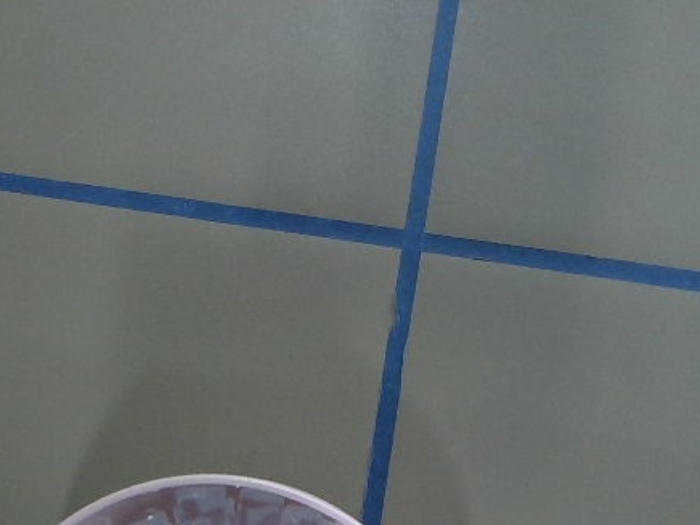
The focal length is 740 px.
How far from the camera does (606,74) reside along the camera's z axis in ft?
1.273

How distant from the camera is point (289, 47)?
0.395 metres

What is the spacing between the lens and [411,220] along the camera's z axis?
38.5 centimetres

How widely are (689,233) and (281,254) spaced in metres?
0.204

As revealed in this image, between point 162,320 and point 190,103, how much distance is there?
11.7 centimetres

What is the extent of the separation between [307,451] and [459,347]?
9.3cm

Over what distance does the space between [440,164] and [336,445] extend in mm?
153

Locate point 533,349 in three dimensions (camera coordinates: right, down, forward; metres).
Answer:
(0.091, 0.043, 0.377)

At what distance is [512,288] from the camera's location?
1.247 ft

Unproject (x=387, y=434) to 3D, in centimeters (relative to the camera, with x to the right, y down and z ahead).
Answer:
(1.9, 8.6, 37.6)

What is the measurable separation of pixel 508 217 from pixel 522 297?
0.135 feet

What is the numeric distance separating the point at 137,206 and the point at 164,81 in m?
0.070

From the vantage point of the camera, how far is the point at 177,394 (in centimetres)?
38.0

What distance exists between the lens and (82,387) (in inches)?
15.04

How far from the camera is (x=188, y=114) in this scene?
393 mm

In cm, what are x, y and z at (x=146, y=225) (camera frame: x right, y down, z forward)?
(-10.8, -2.0, 38.9)

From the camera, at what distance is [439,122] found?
1.275 ft

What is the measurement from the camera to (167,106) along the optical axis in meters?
0.394

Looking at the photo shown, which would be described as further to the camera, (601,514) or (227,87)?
(227,87)
